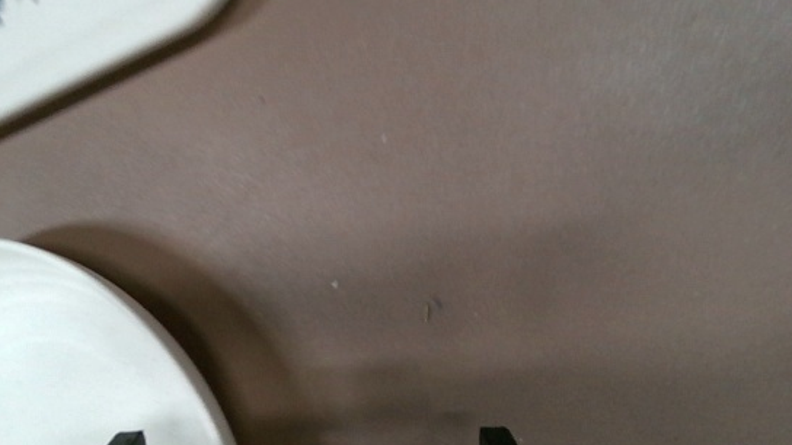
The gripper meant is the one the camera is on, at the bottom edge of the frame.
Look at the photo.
- the plate at pixel (28, 422) horizontal side vs hand: left
- jaw tips to the plate at pixel (28, 422) forward along the gripper's pointing direction (metres): 0.057
